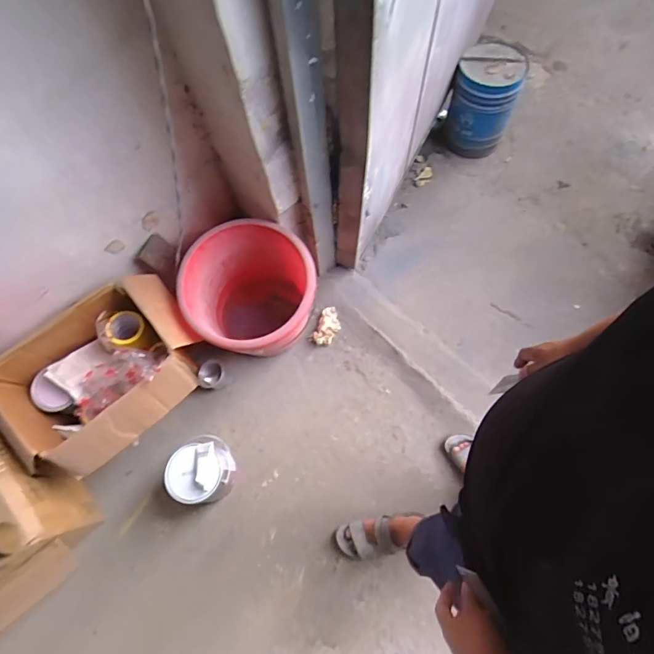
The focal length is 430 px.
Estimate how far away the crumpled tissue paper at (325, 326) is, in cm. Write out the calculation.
Endpoints: (334, 306), (317, 346)
Physical size: about 14.4 cm
Size in the image = sqrt((334 - 317)^2 + (346 - 306)^2) = 43 px
Depth = focal length * physical size / size in the image = 430 * 14.4 / 43 = 144.0 cm
